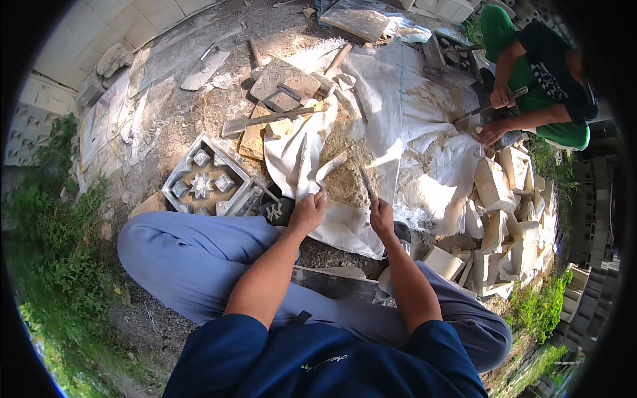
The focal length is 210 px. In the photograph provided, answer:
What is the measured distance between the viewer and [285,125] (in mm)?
618

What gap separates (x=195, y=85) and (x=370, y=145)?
745 millimetres

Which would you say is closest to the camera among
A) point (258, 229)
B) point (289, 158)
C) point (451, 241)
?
point (258, 229)

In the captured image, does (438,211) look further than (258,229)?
Yes

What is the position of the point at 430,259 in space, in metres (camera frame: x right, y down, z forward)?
(0.435, 0.199, 0.657)

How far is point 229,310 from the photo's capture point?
0.257 metres

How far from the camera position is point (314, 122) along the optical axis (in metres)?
0.628

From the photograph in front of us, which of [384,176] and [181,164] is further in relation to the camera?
[384,176]

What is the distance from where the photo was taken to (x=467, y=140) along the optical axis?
25.61 inches

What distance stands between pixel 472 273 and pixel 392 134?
69.2 cm

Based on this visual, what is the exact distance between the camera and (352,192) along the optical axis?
65.2 cm

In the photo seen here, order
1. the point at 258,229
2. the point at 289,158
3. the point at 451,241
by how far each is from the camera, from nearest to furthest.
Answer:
the point at 258,229 → the point at 289,158 → the point at 451,241

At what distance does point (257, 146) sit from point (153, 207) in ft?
1.540

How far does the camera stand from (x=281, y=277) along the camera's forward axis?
14.54 inches

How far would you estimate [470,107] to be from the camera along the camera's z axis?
637 mm

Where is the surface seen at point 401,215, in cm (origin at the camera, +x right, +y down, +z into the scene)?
(30.1, 3.2, 66.3)

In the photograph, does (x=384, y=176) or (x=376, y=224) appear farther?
(x=384, y=176)

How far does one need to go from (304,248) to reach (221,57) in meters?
0.859

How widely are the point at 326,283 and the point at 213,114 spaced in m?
0.700

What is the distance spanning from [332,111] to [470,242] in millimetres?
787

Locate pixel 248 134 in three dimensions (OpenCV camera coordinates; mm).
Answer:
(-218, -239, 631)

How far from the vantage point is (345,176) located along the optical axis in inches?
25.63

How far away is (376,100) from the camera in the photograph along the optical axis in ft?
2.062
